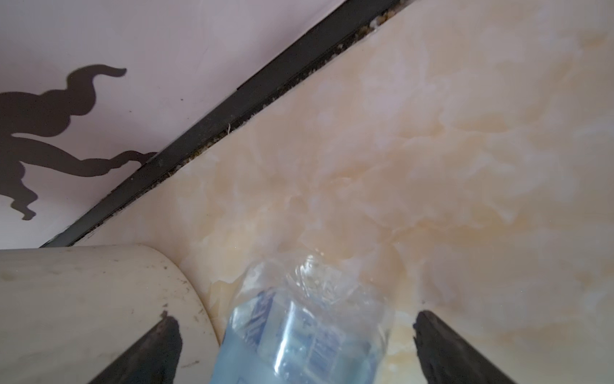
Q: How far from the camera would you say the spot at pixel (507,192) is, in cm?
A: That's 10.0 centimetres.
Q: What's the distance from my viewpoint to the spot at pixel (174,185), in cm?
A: 18.9 centimetres, roughly.
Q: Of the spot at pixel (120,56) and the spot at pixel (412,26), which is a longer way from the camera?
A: It would be the spot at pixel (120,56).
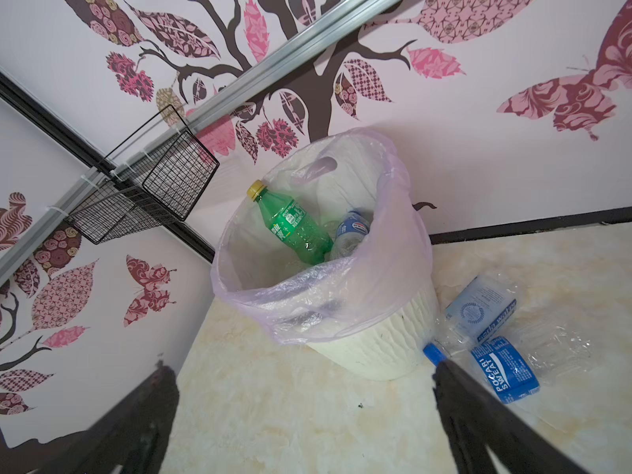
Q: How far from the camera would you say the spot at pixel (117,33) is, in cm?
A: That's 41.1 centimetres.
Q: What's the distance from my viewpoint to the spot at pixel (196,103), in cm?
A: 48.7 centimetres, roughly.
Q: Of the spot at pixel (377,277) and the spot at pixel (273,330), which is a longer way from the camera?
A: It would be the spot at pixel (273,330).
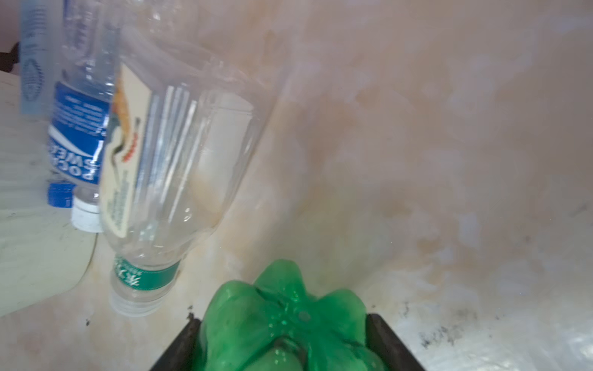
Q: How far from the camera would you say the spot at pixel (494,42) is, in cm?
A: That's 10.3 centimetres.
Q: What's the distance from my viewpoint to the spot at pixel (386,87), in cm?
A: 12.1 centimetres, roughly.
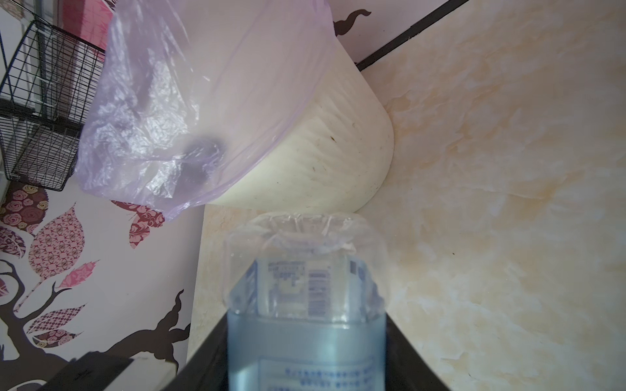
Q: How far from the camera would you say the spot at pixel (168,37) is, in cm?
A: That's 9.5 centimetres.
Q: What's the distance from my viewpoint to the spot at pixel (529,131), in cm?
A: 23.4 centimetres, roughly.
